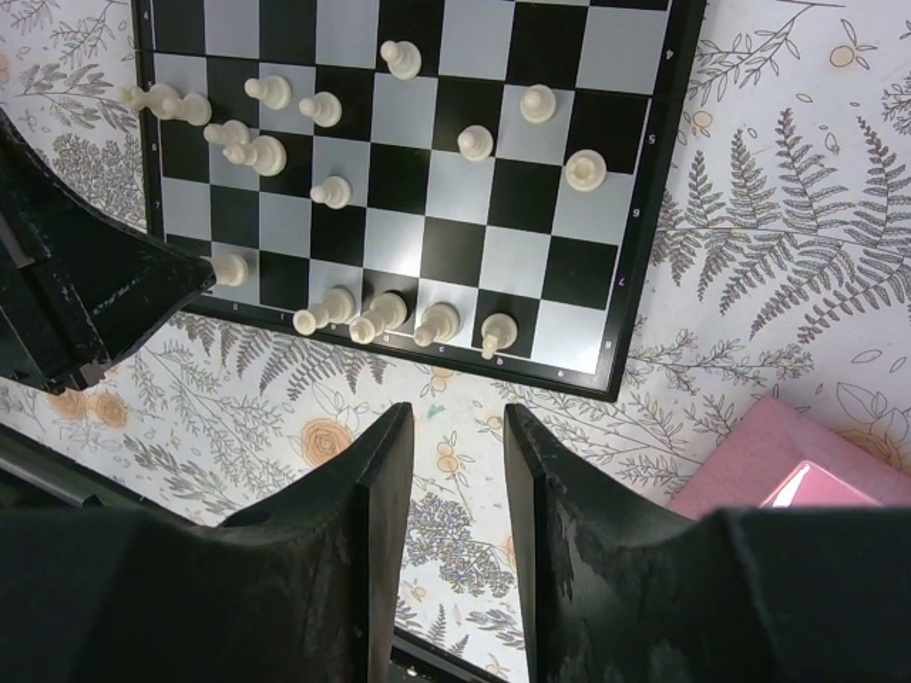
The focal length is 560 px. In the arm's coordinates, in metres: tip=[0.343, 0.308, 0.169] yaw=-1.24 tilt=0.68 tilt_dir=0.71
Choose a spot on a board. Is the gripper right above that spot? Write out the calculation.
Board: pixel (494, 235)
Spot straight below the gripper: (539, 320)
Offset right in the picture ≈ -0.023 m
Offset up in the picture ≈ 0.042 m
Picture right, in the arm's axes = (cos(yaw), sin(yaw)) = (cos(-1.24), sin(-1.24)) = (0.325, -0.946)
Picture up, in the arm's axes = (-sin(yaw), cos(yaw)) = (0.946, 0.325)
Move = offset right × picture right + offset up × picture up = -0.023 × (0.325, -0.946) + 0.042 × (0.946, 0.325) = (0.032, 0.035) m
Goal = tip + move = (0.343, 0.308) + (0.032, 0.035) = (0.375, 0.343) m
Distance to move = √(0.032² + 0.035²) = 0.047 m
Lined up (within 0.02 m)? 0.047 ≥ 0.02, so no
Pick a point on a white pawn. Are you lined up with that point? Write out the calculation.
White pawn: pixel (403, 56)
Spot straight below the gripper: (539, 320)
Offset right in the picture ≈ -0.060 m
Offset up in the picture ≈ 0.121 m
Picture right, in the arm's axes = (cos(yaw), sin(yaw)) = (cos(-1.24), sin(-1.24)) = (0.325, -0.946)
Picture up, in the arm's axes = (-sin(yaw), cos(yaw)) = (0.946, 0.325)
Move = offset right × picture right + offset up × picture up = -0.060 × (0.325, -0.946) + 0.121 × (0.946, 0.325) = (0.095, 0.096) m
Goal = tip + move = (0.343, 0.308) + (0.095, 0.096) = (0.438, 0.404) m
Distance to move = √(0.095² + 0.096²) = 0.135 m
Lined up (within 0.02 m)? 0.135 ≥ 0.02, so no
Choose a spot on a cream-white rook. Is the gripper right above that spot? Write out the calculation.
Cream-white rook: pixel (387, 313)
Spot straight below the gripper: (539, 320)
Offset right in the picture ≈ -0.076 m
Offset up in the picture ≈ 0.003 m
Picture right, in the arm's axes = (cos(yaw), sin(yaw)) = (cos(-1.24), sin(-1.24)) = (0.325, -0.946)
Picture up, in the arm's axes = (-sin(yaw), cos(yaw)) = (0.946, 0.325)
Move = offset right × picture right + offset up × picture up = -0.076 × (0.325, -0.946) + 0.003 × (0.946, 0.325) = (-0.022, 0.073) m
Goal = tip + move = (0.343, 0.308) + (-0.022, 0.073) = (0.321, 0.381) m
Distance to move = √((-0.022)² + 0.073²) = 0.076 m
Lined up (within 0.02 m)? 0.076 ≥ 0.02, so no
